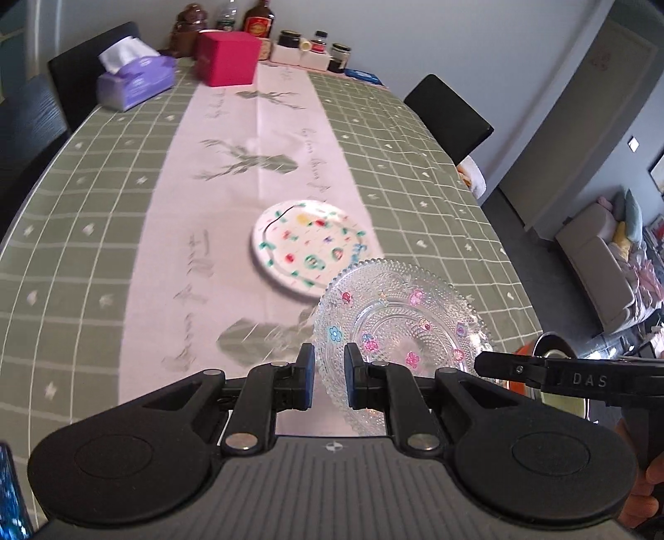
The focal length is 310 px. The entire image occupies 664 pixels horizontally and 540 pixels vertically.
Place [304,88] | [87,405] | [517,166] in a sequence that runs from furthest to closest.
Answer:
[517,166] → [304,88] → [87,405]

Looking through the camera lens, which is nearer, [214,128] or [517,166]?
[214,128]

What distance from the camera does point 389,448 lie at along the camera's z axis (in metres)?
0.058

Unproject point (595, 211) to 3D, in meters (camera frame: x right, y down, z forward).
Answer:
(2.125, -0.533, 1.792)

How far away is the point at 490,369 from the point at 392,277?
10.2cm

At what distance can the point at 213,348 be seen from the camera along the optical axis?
258 millimetres

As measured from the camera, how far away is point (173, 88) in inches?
20.56

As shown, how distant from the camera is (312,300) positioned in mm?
323

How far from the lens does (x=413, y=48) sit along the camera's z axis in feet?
2.903

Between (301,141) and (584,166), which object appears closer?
(301,141)

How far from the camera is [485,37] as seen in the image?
0.835 metres

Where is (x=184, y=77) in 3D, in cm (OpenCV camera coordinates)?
(-35.9, -48.1, 57.0)

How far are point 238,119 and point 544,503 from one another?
2.003ft

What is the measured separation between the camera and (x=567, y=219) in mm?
2038

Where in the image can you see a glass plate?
(398, 327)

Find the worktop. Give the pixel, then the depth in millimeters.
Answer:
(83, 257), 256 millimeters

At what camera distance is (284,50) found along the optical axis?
760mm

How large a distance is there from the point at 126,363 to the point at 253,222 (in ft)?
0.712

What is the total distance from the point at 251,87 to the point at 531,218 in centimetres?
250.5
